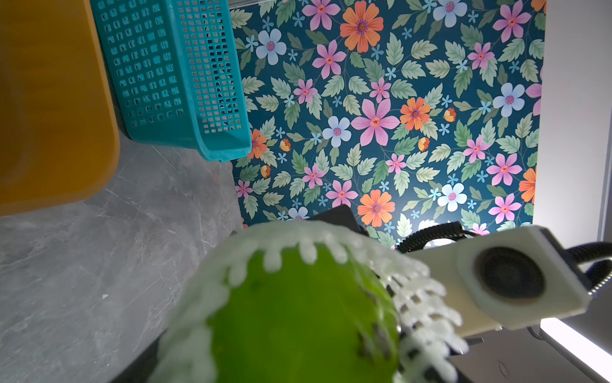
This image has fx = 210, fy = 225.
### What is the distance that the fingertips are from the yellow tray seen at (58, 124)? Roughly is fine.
22 cm.

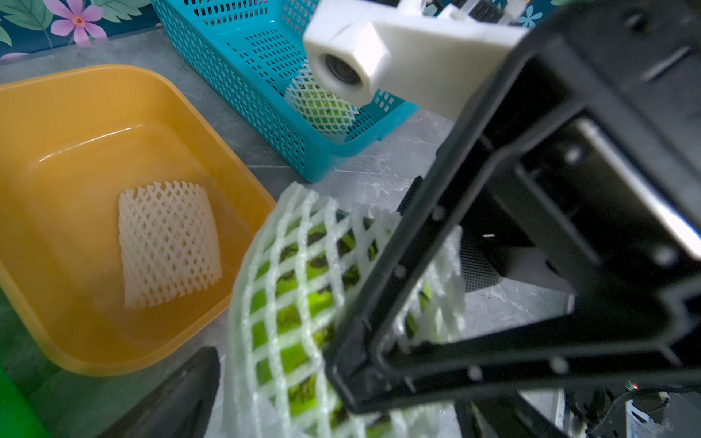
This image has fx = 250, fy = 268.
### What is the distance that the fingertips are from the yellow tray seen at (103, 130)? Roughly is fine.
33 cm.

